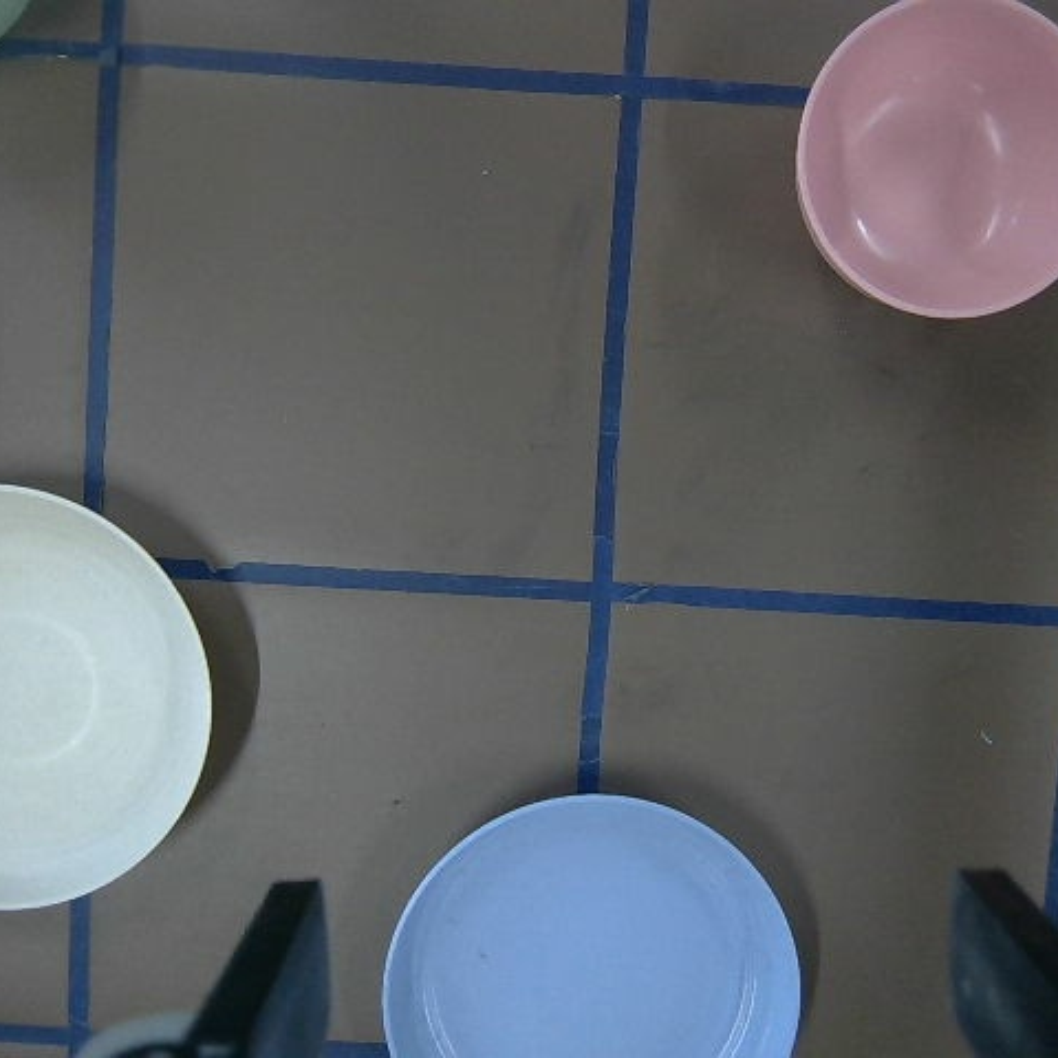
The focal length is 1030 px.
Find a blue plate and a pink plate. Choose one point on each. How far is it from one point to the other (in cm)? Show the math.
Blue plate: at (598, 926), depth: about 50.8 cm
Pink plate: at (955, 148), depth: about 48.0 cm
Offset across the image: about 41.1 cm
Depth offset = 50.8 - 48.0 = 2.8 cm
Total distance = sqrt(offset across the image^2 + depth offset^2) = sqrt(41.1^2 + 2.8^2) = 41.2 cm
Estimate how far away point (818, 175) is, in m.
0.46
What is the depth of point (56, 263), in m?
0.48
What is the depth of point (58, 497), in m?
0.47
